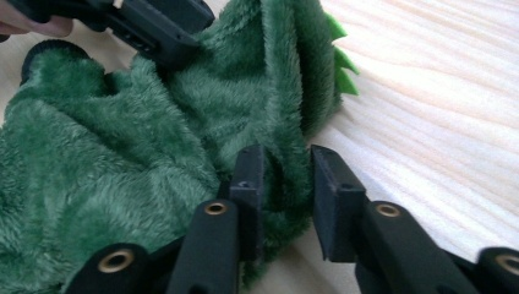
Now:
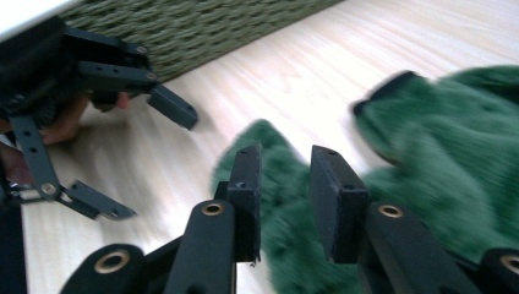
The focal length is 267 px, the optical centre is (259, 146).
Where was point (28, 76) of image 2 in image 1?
out of view
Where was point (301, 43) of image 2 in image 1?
out of view
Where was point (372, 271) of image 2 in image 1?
on the gripper
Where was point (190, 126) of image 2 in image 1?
out of view
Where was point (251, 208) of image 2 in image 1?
on the gripper
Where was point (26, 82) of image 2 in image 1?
out of view
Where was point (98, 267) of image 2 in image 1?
on the gripper
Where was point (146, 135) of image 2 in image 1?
out of view
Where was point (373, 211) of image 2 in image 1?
on the gripper
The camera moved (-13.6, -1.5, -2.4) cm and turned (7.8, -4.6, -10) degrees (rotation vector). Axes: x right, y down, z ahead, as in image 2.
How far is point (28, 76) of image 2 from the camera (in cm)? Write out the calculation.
Match in image 1: out of view, so can't triangulate
Depth by eye: about 15.3 cm
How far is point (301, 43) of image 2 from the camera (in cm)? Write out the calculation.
Match in image 1: out of view, so can't triangulate
Depth by eye: about 28.4 cm
